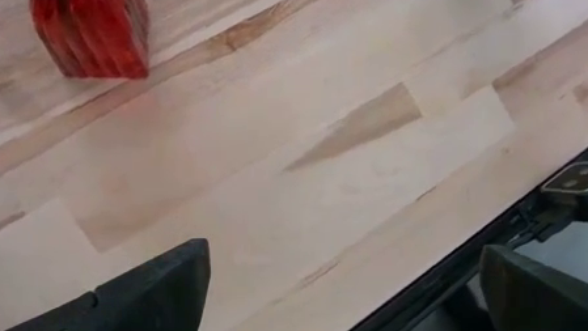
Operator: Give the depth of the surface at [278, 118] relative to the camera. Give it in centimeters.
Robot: about 30.6 cm
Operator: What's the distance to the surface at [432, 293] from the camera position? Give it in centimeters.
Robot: about 31.9 cm
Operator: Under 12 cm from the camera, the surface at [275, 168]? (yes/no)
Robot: no
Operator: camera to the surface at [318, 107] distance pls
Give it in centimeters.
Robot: about 31.3 cm
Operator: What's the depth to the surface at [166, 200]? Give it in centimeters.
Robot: about 28.5 cm
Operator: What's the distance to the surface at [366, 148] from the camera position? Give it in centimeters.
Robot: about 31.8 cm
